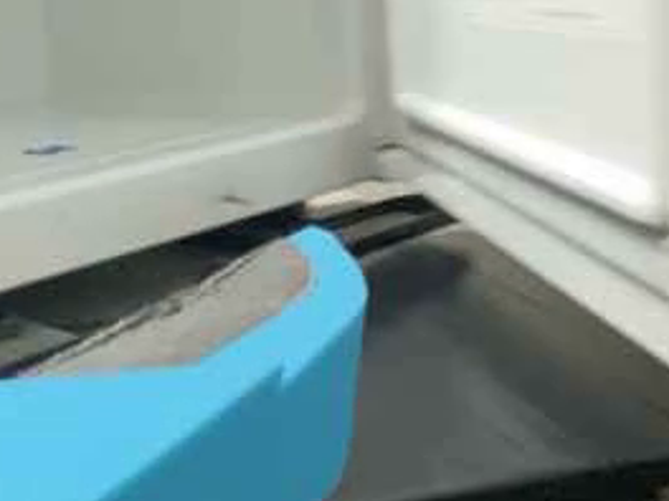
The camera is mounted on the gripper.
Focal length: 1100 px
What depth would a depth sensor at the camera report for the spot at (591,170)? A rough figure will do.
Approximately 13 inches.
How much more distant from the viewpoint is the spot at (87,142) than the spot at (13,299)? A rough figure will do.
About 3 inches.
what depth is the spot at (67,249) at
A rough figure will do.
17 inches.
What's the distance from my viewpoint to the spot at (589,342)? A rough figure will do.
Close to 17 inches.
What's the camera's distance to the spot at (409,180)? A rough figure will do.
Its depth is about 22 inches.
